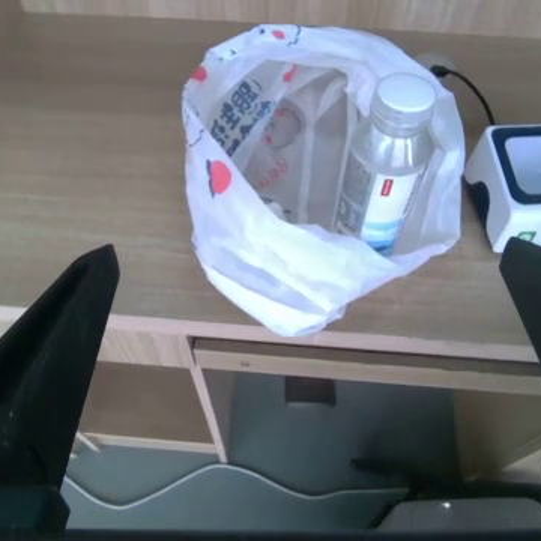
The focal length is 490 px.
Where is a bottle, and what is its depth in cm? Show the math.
Location: (392, 148)
Edge pixels: (354, 235), (421, 77)
Size in the image = sqrt((421 - 354)^2 + (235 - 77)^2) = 172 px
Physical size: about 12.1 cm
Depth = focal length * physical size / size in the image = 490 * 12.1 / 172 = 34.5 cm
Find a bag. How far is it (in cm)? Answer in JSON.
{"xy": [280, 87], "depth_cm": 53.1}
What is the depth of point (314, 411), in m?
1.08
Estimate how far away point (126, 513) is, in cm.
95.6
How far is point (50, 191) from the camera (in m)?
0.49
